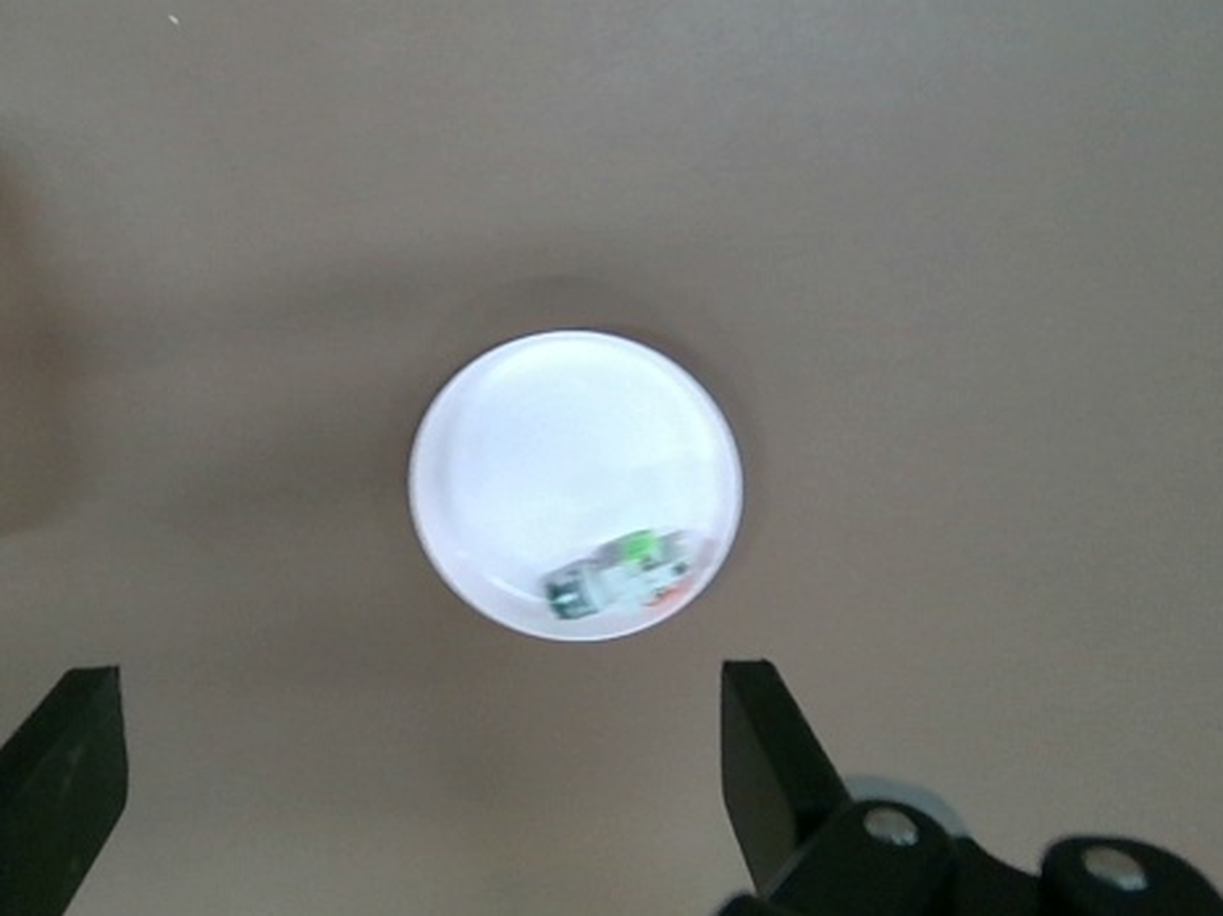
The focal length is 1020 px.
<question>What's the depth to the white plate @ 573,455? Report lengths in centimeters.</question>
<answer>58 cm.</answer>
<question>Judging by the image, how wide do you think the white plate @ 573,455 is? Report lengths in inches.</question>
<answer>7 in.</answer>
